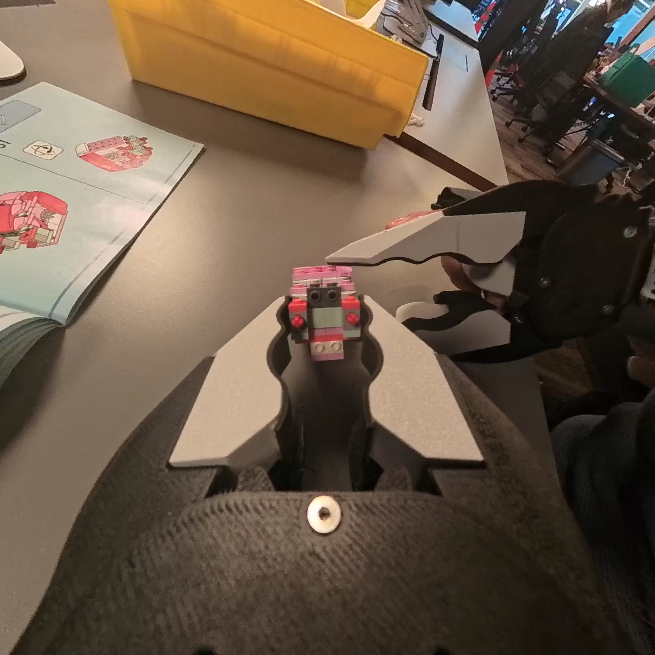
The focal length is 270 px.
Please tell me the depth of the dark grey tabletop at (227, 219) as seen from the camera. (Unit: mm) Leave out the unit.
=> 215
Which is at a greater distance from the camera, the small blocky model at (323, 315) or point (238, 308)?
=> point (238, 308)
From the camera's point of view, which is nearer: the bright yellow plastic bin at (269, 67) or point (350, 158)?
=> bright yellow plastic bin at (269, 67)
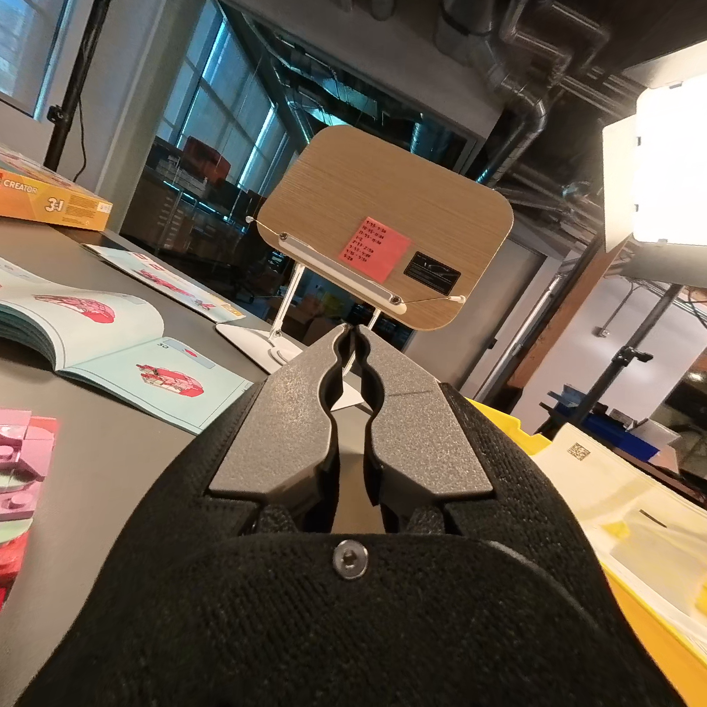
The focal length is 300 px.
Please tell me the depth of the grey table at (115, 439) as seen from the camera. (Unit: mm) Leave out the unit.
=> 183
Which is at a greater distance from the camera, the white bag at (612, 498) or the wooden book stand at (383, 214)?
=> wooden book stand
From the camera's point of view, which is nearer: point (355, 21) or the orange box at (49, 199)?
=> orange box at (49, 199)
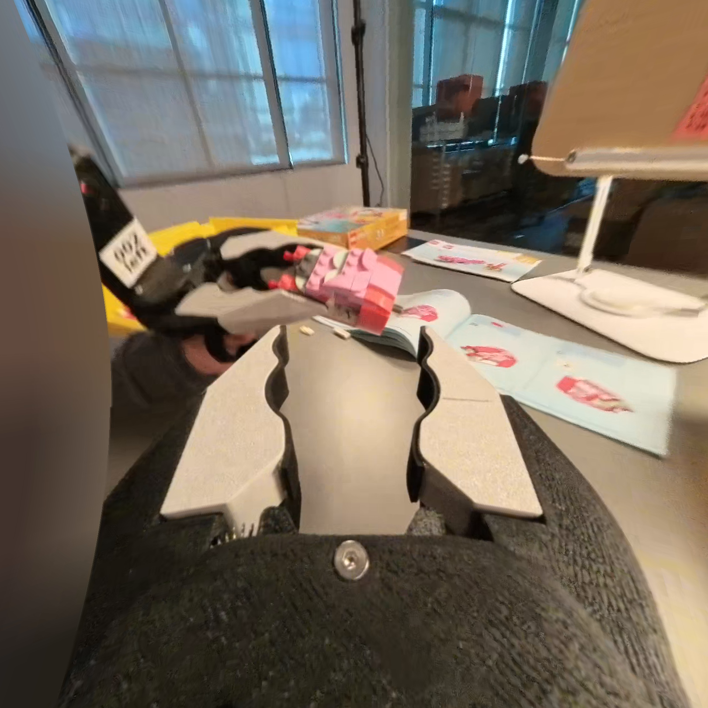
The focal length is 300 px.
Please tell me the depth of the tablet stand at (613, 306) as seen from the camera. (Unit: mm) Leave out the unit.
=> 371
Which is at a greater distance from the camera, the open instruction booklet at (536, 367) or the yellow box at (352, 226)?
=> yellow box
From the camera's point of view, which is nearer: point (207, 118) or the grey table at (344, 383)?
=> grey table at (344, 383)
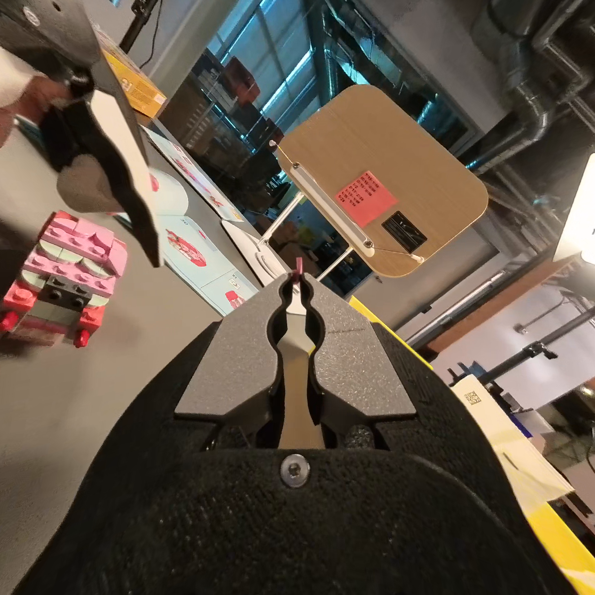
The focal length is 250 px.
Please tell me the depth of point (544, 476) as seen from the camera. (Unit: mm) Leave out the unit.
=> 218
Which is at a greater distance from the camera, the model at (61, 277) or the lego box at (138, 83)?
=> lego box
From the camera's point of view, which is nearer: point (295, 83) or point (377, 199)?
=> point (377, 199)
